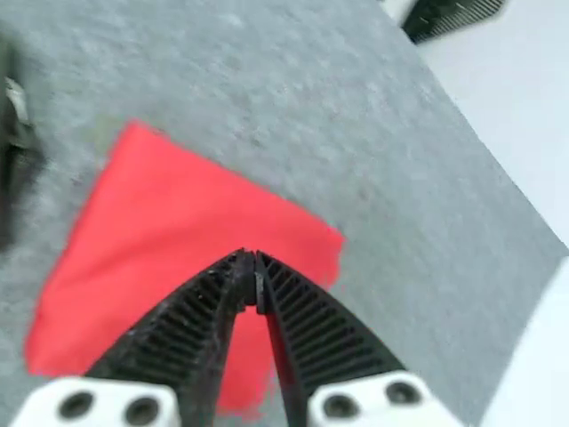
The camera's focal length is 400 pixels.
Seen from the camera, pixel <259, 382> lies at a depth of 31 cm.
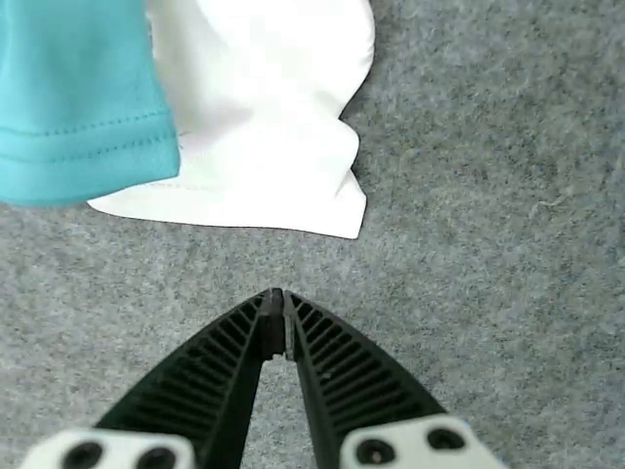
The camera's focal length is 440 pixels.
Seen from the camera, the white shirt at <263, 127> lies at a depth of 16 cm.
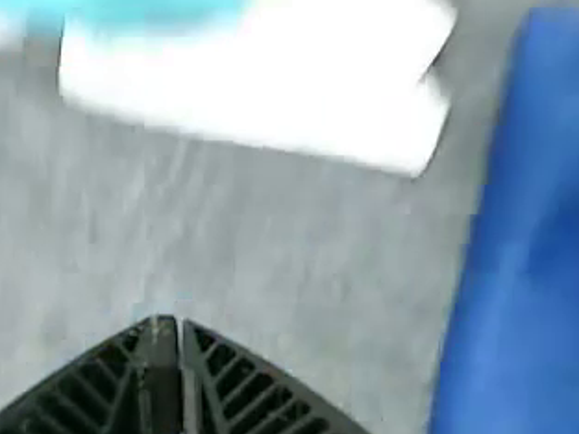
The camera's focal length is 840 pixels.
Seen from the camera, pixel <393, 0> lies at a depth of 23 cm.
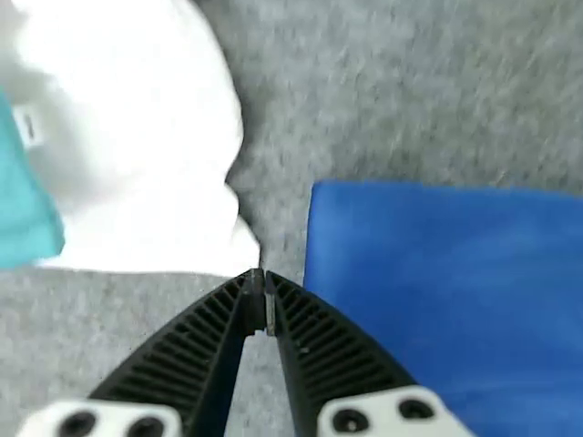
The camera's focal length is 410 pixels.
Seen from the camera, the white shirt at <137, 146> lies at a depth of 15 cm.
